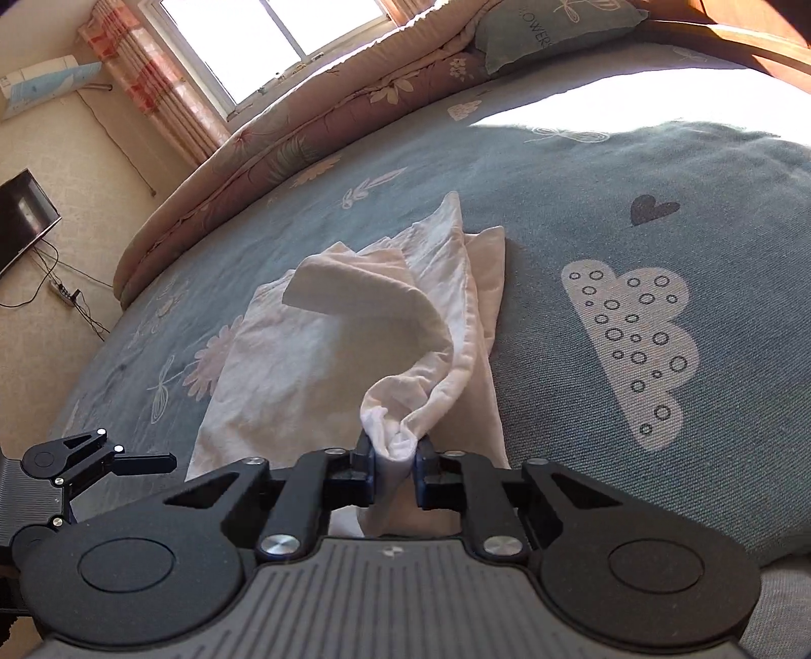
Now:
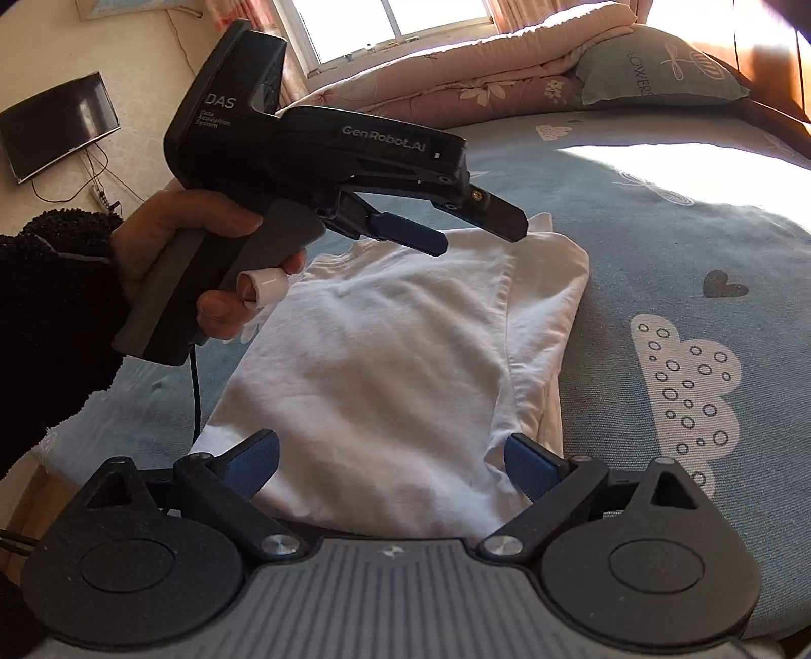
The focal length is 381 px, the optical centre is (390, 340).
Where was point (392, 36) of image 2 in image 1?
[297, 59]
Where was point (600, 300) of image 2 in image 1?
[528, 260]
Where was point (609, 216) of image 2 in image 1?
[525, 176]
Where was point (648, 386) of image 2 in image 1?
[589, 332]
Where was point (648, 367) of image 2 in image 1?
[586, 314]
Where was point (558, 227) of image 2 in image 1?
[476, 202]
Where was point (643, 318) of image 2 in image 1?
[574, 266]
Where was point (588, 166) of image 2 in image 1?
[500, 132]
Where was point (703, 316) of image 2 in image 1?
[636, 245]
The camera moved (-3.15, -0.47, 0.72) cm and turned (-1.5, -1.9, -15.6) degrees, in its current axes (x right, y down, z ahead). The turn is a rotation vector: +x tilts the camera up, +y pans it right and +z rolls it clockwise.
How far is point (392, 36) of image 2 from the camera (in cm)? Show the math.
Match in image 1: (297, 59)
Lens distortion: too large to triangulate
Depth ≈ 177.8 cm
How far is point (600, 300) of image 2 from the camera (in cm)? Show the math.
Match in image 1: (528, 260)
Lens distortion: too large to triangulate
Depth ≈ 23.1 cm
